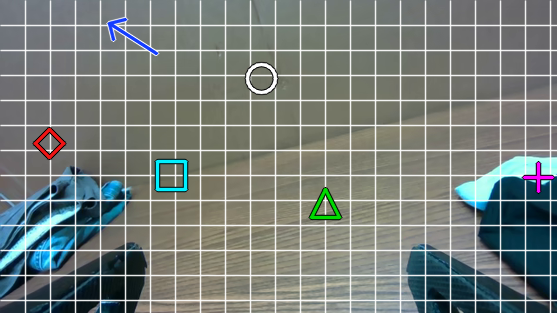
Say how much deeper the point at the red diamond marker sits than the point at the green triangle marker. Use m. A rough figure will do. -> 0.30 m
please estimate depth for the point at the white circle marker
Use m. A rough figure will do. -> 0.60 m
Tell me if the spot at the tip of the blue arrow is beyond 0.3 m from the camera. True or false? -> true
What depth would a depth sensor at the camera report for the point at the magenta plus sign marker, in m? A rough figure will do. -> 0.31 m
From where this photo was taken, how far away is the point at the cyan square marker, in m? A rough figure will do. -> 0.74 m
